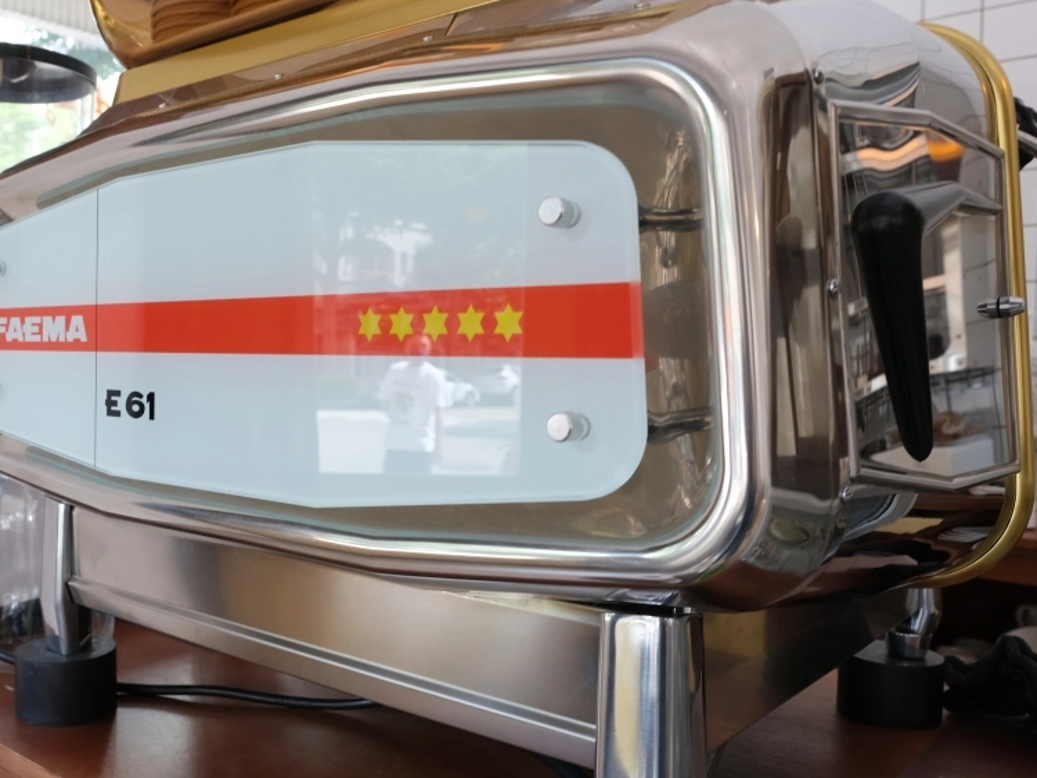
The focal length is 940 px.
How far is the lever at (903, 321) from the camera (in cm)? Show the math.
Edge pixels: (983, 195), (908, 454)
Real size ≈ 11.5 cm
Size in pixels = √((983 − 908)² + (454 − 195)²) = 270 px
Distance = focal length × real size / size in pixels = 940 × 11.5 / 270 = 40.0 cm
